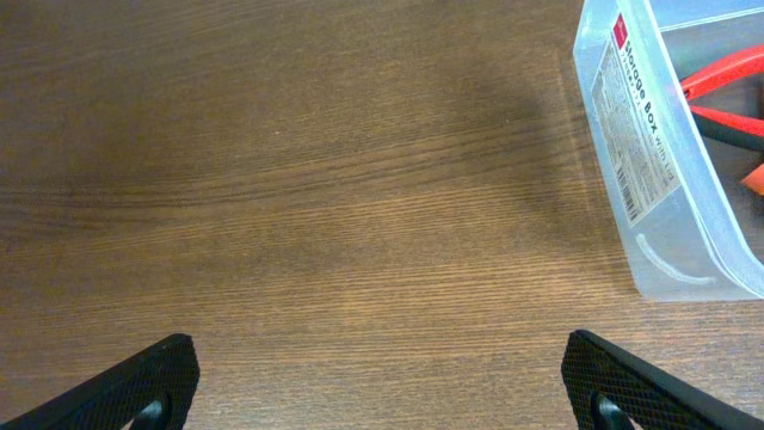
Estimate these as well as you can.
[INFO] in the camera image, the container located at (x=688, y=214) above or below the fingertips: above
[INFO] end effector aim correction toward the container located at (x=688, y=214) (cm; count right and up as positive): +9.9, +1.8
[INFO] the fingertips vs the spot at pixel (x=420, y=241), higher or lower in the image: lower
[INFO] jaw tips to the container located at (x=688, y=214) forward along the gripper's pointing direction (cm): 4.1
